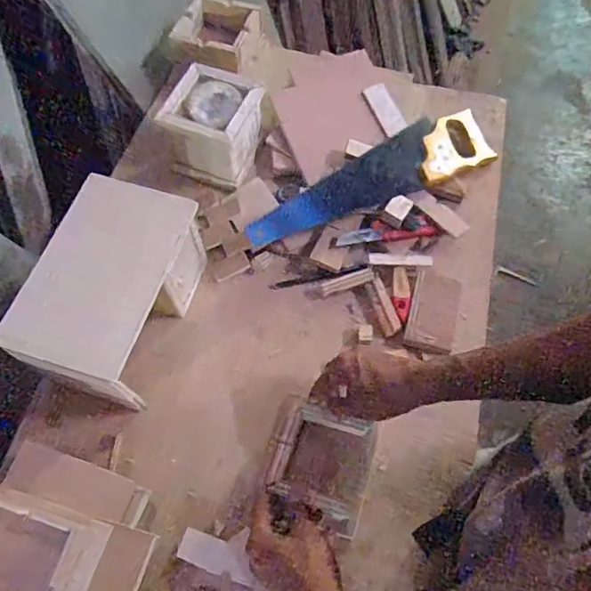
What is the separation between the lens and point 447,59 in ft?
6.543

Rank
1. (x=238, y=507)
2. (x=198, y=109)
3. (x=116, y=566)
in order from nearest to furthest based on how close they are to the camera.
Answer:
1. (x=116, y=566)
2. (x=238, y=507)
3. (x=198, y=109)

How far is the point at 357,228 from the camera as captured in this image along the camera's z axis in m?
0.681

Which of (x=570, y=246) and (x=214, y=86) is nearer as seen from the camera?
(x=214, y=86)

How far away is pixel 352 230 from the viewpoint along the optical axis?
680 mm

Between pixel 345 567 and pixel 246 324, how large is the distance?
303mm

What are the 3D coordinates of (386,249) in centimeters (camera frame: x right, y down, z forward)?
(12.2, -6.1, 67.4)

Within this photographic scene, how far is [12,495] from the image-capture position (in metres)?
0.480

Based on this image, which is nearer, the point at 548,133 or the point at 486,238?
the point at 486,238

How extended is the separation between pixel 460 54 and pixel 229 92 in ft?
5.523

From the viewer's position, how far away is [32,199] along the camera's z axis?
81.0 cm

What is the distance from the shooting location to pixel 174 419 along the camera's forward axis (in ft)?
1.983

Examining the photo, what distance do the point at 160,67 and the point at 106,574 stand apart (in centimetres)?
66.7

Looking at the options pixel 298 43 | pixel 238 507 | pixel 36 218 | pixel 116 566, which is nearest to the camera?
pixel 116 566

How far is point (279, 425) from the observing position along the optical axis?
0.590 m

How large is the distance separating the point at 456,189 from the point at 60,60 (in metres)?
0.599

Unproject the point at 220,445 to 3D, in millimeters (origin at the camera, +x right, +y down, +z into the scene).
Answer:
(-88, 176, 595)

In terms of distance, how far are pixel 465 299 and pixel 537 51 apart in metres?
1.839

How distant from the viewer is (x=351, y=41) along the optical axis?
5.087ft

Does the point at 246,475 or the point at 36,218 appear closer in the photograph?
the point at 246,475

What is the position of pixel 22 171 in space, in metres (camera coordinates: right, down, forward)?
(-0.426, -0.194, 0.794)

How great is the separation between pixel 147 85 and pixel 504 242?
1.216m

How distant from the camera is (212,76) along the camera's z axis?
69.7 centimetres
